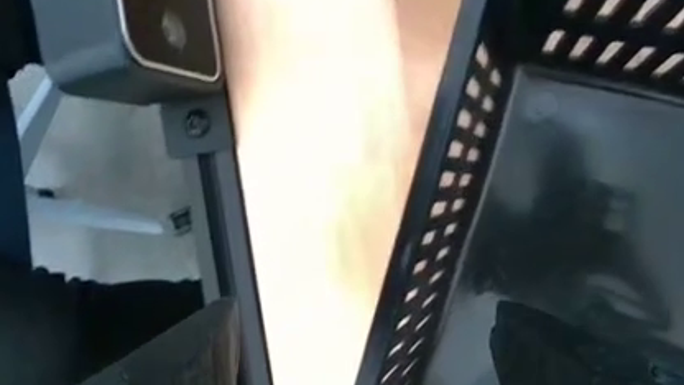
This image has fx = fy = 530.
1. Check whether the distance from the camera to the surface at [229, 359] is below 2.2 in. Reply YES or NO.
NO
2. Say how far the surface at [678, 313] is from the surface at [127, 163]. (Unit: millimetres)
929
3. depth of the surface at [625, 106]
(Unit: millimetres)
141
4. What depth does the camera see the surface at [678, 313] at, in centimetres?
14.1
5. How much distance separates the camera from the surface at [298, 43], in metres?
0.161
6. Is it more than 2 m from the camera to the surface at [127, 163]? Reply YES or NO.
NO
